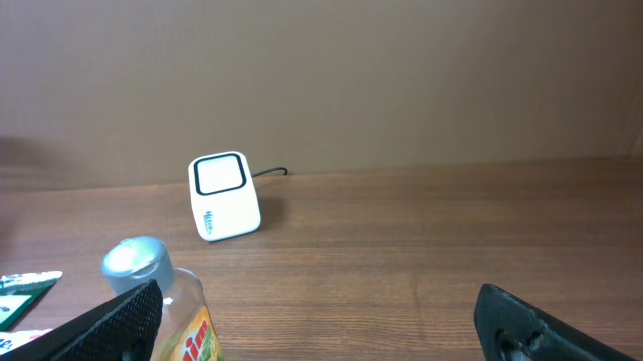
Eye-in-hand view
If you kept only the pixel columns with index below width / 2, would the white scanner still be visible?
yes

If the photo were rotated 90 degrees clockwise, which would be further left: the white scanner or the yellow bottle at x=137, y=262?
the yellow bottle

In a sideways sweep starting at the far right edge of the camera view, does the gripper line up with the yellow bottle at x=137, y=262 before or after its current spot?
after

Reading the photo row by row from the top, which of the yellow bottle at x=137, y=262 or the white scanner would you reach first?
the white scanner

